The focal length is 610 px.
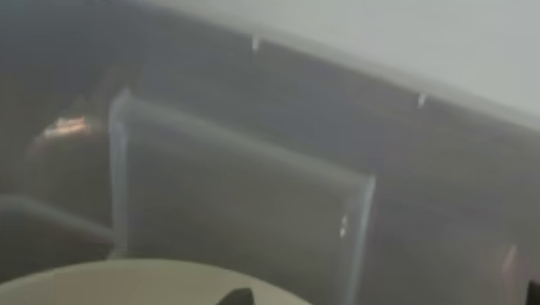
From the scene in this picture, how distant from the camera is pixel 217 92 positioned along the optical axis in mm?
196

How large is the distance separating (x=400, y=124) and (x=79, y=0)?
10.2cm

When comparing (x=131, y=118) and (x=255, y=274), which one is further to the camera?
(x=255, y=274)

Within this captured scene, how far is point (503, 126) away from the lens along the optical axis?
0.162 meters

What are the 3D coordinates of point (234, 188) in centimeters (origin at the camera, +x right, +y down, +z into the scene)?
(-1.2, 1.3, 22.8)

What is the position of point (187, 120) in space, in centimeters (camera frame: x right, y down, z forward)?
(-2.7, -1.1, 21.2)

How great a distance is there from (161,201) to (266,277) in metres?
0.054

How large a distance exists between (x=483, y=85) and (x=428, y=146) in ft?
0.586

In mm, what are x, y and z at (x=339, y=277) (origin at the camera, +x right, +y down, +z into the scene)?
(28, 49, 245)

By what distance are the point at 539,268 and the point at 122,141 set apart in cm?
15.5

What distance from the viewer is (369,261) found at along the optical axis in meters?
0.230

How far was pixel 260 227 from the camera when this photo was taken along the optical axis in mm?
240

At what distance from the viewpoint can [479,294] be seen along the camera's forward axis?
0.726 ft

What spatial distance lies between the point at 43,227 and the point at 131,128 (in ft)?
0.300

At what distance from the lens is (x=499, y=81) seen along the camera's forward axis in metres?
0.329

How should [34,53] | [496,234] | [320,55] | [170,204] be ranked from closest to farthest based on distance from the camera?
[320,55] < [496,234] < [34,53] < [170,204]

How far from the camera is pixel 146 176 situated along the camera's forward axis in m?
0.246

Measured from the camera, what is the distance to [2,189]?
0.300 m

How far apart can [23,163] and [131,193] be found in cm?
6.0

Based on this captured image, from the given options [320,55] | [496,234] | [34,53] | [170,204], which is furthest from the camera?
[170,204]

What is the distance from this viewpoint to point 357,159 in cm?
19.3

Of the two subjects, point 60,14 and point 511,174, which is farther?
point 60,14
